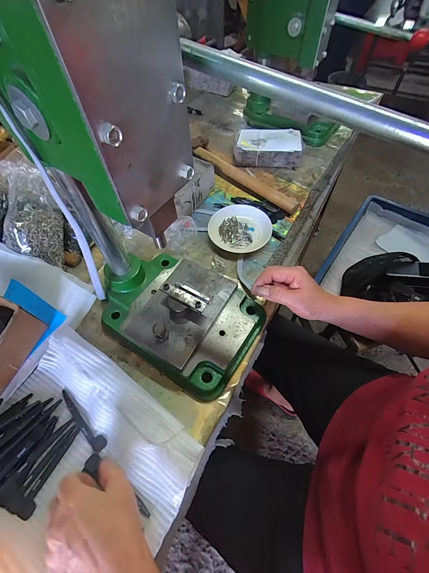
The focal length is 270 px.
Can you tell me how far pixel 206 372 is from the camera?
1.186 feet

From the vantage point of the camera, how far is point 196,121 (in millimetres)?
727

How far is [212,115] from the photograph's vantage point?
0.730m

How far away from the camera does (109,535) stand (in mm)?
222

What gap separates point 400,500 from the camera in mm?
215

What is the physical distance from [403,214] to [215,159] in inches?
21.90

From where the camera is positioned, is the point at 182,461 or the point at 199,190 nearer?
the point at 182,461

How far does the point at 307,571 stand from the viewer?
0.948 ft

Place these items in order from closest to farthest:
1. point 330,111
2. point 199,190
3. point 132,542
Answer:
point 330,111 → point 132,542 → point 199,190

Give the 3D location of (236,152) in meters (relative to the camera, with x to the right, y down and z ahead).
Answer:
(0.049, -0.304, 0.611)

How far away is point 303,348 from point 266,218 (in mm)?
248

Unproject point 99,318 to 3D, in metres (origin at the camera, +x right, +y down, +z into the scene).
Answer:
(-0.188, 0.052, 0.437)

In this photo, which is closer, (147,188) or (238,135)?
(147,188)

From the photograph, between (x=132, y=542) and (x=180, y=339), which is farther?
(x=180, y=339)

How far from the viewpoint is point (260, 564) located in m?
0.333

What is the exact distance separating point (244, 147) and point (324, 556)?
26.45 inches

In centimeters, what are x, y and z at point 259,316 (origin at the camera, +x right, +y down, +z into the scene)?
(6.7, 4.5, 40.1)

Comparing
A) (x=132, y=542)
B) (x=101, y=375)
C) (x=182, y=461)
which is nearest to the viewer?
(x=132, y=542)

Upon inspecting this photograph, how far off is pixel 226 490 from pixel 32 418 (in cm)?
28.0

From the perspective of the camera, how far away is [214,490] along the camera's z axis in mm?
380

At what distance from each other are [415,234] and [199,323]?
718mm

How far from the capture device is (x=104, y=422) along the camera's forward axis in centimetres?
34.4

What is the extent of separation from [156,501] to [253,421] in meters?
0.585
